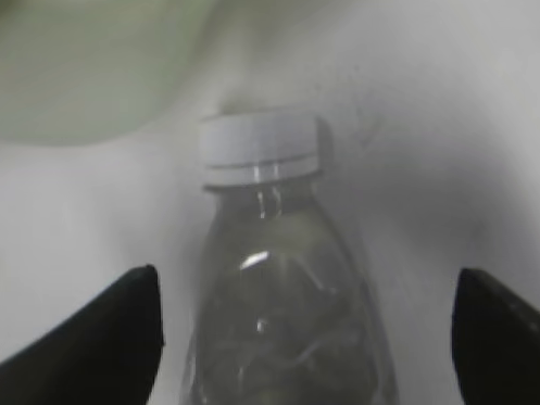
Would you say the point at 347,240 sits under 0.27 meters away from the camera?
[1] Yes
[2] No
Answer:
1
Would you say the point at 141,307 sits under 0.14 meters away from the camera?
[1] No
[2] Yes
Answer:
2
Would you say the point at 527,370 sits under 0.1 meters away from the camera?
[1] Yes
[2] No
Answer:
1
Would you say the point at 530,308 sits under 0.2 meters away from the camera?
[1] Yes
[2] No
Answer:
1
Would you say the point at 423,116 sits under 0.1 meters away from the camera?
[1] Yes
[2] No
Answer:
2
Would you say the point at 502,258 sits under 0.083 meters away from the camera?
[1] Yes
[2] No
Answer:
2
